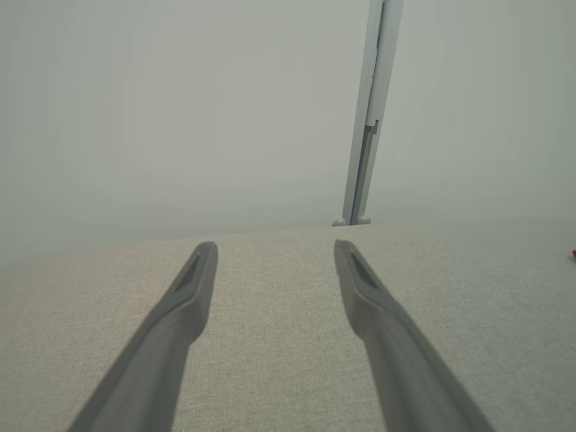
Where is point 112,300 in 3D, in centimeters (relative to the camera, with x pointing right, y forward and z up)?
(-20.2, 32.6, -9.7)

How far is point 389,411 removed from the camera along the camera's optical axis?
62mm

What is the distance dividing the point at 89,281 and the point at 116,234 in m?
0.391

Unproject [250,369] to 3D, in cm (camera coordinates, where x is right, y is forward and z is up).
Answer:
(-3.3, 25.1, -13.5)

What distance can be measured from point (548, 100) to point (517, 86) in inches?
4.81

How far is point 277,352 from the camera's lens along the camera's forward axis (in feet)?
0.880

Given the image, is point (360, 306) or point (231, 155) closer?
point (360, 306)

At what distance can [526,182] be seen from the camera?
3.011ft

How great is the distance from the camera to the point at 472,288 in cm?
35.5

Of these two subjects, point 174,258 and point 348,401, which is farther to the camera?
point 174,258

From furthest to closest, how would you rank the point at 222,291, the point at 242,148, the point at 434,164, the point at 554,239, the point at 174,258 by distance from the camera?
the point at 434,164
the point at 242,148
the point at 554,239
the point at 174,258
the point at 222,291

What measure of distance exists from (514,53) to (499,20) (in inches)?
3.76

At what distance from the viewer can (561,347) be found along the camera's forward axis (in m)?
0.277

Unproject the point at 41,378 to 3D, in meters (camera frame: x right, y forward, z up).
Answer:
(-0.214, 0.234, -0.141)

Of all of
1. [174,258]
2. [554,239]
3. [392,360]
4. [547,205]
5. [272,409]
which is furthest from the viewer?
[547,205]

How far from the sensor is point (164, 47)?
584 millimetres

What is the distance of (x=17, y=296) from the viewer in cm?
33.5

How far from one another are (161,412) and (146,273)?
353 mm

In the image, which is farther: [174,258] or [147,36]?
[147,36]

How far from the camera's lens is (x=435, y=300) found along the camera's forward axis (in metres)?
0.333

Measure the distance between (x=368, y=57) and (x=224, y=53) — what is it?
32.4cm

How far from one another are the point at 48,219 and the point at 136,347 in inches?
31.26

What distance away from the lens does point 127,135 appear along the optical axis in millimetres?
631
